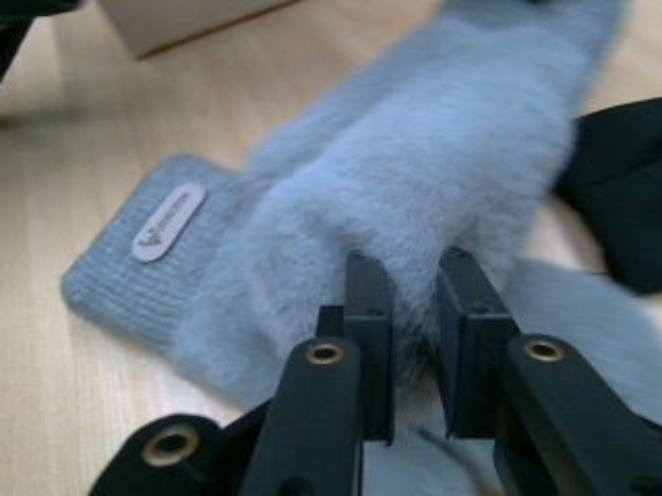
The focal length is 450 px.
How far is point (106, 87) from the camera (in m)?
0.28
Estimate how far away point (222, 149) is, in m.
0.25
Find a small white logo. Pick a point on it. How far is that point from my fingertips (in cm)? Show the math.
Where the fingertips would meet: at (403, 273), depth ≈ 11.2 cm
Small white logo: at (156, 236), depth ≈ 17.9 cm
Ahead = object depth - fingertip depth = 17.9 - 11.2 = 6.7 cm
Right of the fingertips ≈ -9.3 cm
Down from the fingertips ≈ -1.1 cm
Straight-line distance = sqrt(ahead^2 + right^2 + down^2) = sqrt(6.7^2 + (-9.3)^2 + (-1.1)^2) = 11.5 cm
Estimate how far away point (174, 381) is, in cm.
17.9
